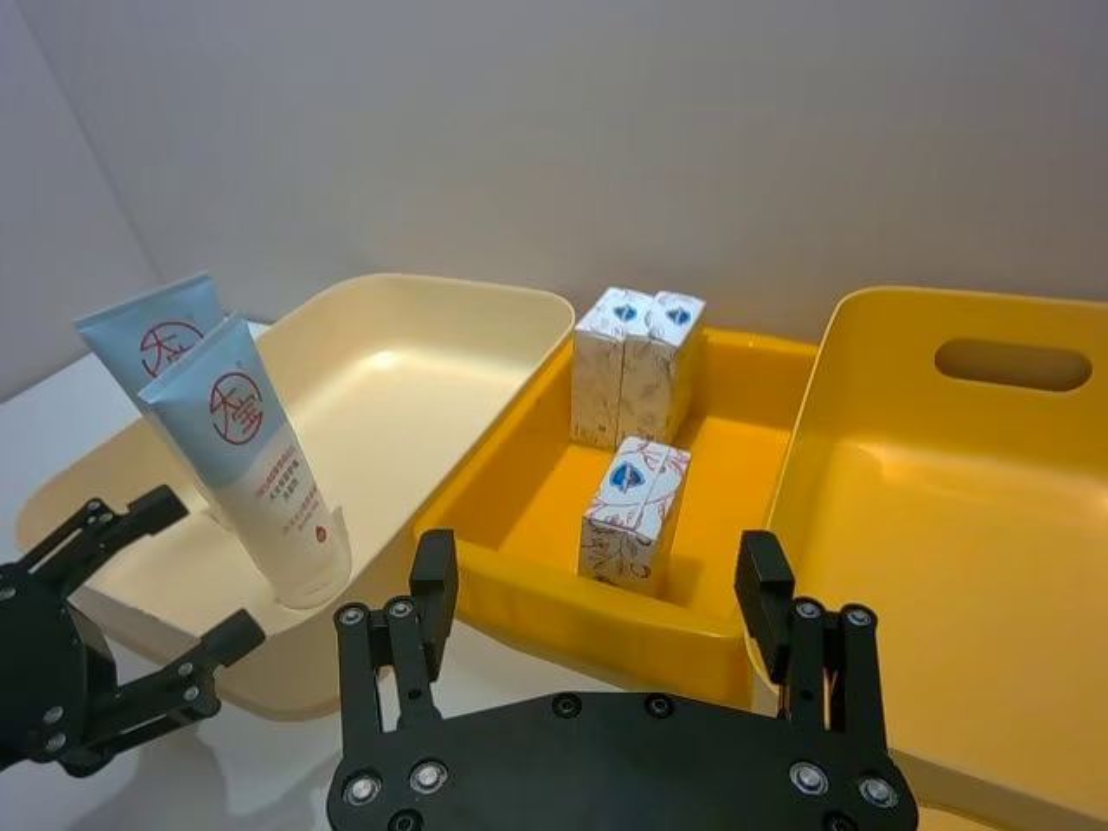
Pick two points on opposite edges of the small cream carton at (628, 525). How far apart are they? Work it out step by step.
Actual size ≈ 7.1 cm
Edges: (616, 584), (646, 440)
Size in pixels = √((646 − 616)² + (584 − 440)²) = 147 px
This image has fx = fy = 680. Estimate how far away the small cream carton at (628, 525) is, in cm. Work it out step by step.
Distance = focal length × actual size ÷ size in pixels = 680 × 7.1 ÷ 147 = 32.8 cm
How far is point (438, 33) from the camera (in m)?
0.456
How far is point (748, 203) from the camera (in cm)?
43.0
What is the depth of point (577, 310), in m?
0.542
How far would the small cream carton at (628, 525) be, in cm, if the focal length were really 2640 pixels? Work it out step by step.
Distance = focal length × actual size ÷ size in pixels = 2640 × 7.1 ÷ 147 = 127.5 cm
